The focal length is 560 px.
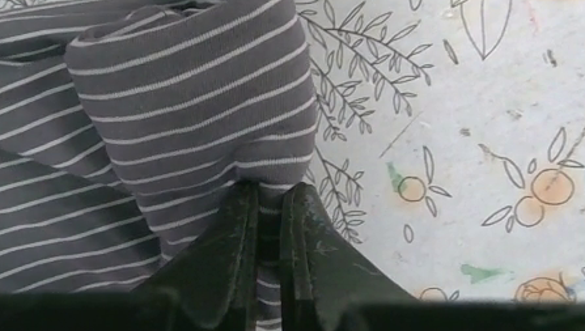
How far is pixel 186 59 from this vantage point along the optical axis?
0.403ft

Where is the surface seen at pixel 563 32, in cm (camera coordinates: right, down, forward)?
(7.6, -3.8, 15.6)

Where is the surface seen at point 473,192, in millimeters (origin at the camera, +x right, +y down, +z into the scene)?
(55, 8, 172)

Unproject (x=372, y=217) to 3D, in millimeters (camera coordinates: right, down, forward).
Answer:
(25, 16, 176)

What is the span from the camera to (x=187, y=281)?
81mm

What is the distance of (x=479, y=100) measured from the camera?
0.163 m

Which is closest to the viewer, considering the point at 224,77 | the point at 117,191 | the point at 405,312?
the point at 405,312

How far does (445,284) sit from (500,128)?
0.053 meters

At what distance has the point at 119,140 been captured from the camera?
0.131 m

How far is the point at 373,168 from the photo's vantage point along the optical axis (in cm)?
17.1

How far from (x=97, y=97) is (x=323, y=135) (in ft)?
0.226

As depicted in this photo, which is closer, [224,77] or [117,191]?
[224,77]

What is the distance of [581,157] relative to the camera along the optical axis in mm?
167

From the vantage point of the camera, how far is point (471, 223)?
0.575ft

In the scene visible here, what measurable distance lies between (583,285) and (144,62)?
15.0cm

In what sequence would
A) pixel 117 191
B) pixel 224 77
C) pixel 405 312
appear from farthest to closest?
pixel 117 191 > pixel 224 77 > pixel 405 312

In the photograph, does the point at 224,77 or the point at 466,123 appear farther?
the point at 466,123

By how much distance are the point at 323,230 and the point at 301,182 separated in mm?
35

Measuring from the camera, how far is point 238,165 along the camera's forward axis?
0.446 ft

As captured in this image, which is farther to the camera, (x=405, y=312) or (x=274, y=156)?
(x=274, y=156)

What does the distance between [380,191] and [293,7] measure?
69 millimetres

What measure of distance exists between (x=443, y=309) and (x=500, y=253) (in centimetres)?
15.6

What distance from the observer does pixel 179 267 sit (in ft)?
0.287
